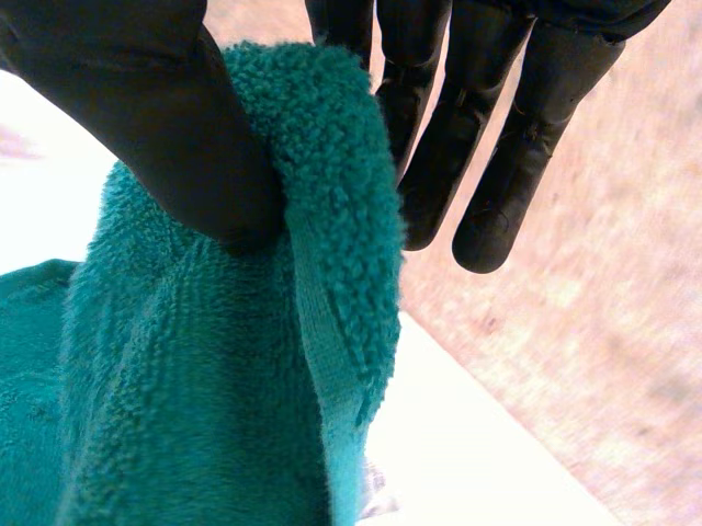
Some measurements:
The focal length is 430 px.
Q: distance camera the spot at 592,398
Give it in centimetres. Use a full sentence.
A: The spot at 592,398 is at a depth of 50.9 cm.
Q: At what distance from the camera does the spot at 544,471 appear? Give it in centimetres. Use a full sentence.
A: Seen from the camera, the spot at 544,471 lies at a depth of 49.7 cm.
Q: What's the distance between the spot at 592,398 and the spot at 667,338? Give it in centimetres. Use a full sentence.
A: Going straight from the spot at 592,398 to the spot at 667,338 covers 10.6 cm.
Q: Give me the direct distance from the spot at 556,155 to the spot at 547,237. Give it in centimetres. Use a full sentence.
A: Between the spot at 556,155 and the spot at 547,237, the distance is 9.7 cm.
Q: Can you tell if the spot at 556,155 is more than 100 cm away from the camera?
A: no
Q: Can you tell how far the spot at 547,237 is from the camera? Give it in centimetres. Use a full sentence.
A: The distance between the lens and the spot at 547,237 is 51.9 cm.
Q: What depth does the camera see the spot at 504,395 at? Give it in centimetres. Use a full sentence.
A: The spot at 504,395 has a depth from the camera of 55.8 cm.
Q: For the log: distance between the spot at 536,212 and the spot at 504,395? Give it in centimetres. Use a full sentence.
A: The spot at 504,395 lies at a distance from the spot at 536,212 of about 23.8 cm.
